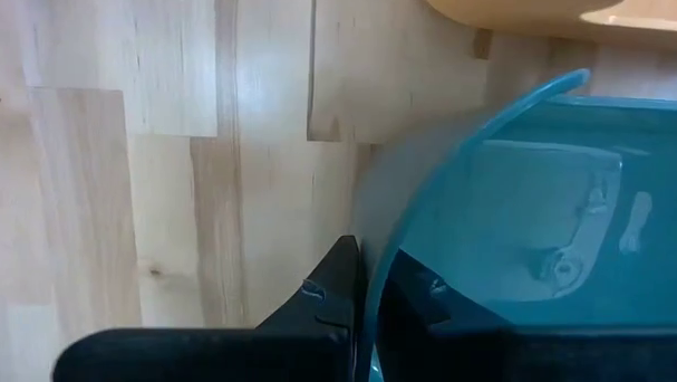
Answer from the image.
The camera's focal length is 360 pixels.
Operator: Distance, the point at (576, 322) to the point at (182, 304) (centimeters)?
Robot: ~22.4 centimeters
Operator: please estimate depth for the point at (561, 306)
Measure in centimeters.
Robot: ~20.4 centimeters
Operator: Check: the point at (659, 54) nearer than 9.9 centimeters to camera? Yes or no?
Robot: no
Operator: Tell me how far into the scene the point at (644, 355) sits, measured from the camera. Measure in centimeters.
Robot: ~3.6 centimeters
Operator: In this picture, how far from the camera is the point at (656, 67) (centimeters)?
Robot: ~18.3 centimeters
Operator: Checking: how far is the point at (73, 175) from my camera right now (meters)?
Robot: ~0.175 meters
